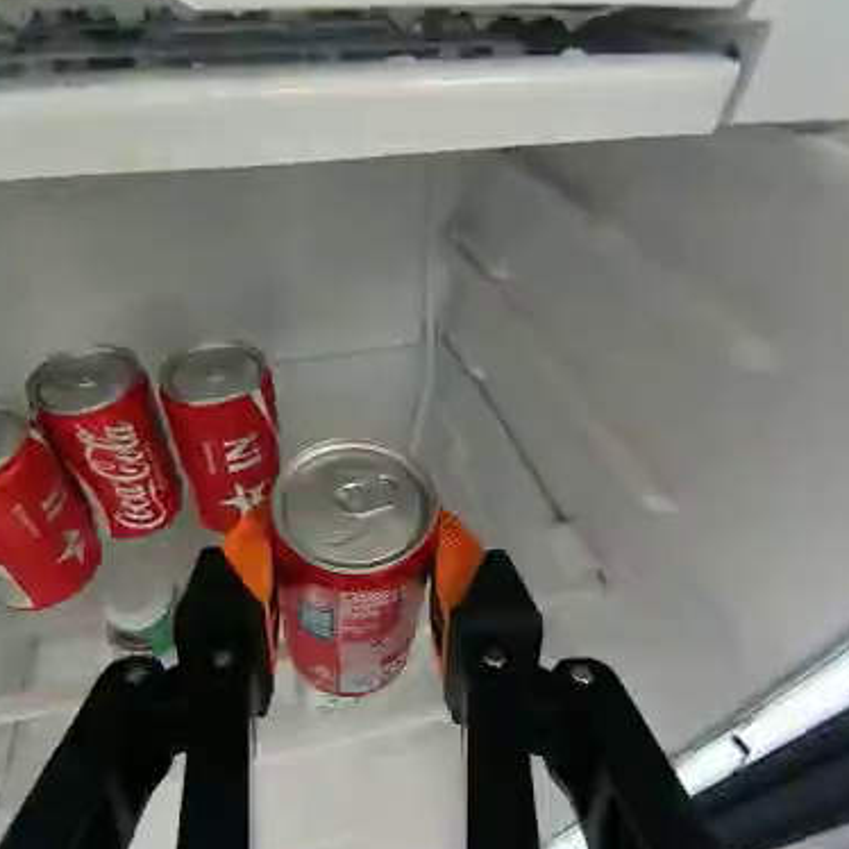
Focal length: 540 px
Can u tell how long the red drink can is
7.6 centimetres
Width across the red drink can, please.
4.0 centimetres
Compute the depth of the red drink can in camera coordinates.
14.6 centimetres
